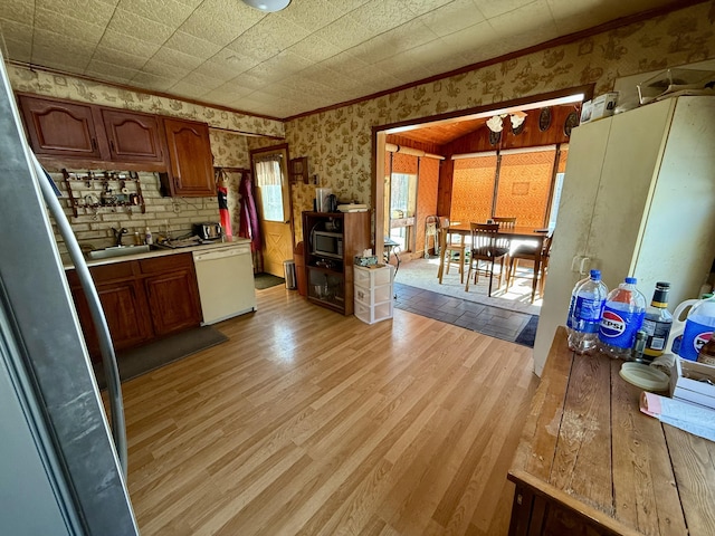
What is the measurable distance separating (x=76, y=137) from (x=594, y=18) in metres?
4.07

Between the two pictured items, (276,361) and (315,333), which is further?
(315,333)

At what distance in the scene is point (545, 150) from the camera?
5.49 m

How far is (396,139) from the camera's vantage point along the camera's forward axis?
5.44 m

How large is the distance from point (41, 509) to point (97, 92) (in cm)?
358

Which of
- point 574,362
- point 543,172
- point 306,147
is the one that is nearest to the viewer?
point 574,362

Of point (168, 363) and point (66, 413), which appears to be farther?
point (168, 363)

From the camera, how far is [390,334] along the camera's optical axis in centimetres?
306

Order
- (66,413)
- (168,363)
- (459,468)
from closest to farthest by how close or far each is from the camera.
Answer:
(66,413) < (459,468) < (168,363)

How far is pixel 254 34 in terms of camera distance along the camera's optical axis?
1961mm

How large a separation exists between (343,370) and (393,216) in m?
4.15

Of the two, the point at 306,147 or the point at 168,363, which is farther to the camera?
the point at 306,147

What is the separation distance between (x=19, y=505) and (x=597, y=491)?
1221 millimetres

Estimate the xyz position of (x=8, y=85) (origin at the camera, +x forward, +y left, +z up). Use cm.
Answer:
(52, 64, 33)

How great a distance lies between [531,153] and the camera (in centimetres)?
571

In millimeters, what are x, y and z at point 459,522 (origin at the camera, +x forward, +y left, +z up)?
(1318, -474, -1178)

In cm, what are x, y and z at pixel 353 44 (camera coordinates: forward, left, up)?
(211, 3, 166)

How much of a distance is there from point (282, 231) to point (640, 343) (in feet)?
15.0

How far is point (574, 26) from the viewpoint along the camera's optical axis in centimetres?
192

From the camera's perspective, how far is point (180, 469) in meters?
1.58

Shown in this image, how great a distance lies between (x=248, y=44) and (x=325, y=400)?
105 inches

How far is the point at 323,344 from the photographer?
2854 mm

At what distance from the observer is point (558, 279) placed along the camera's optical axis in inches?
80.8
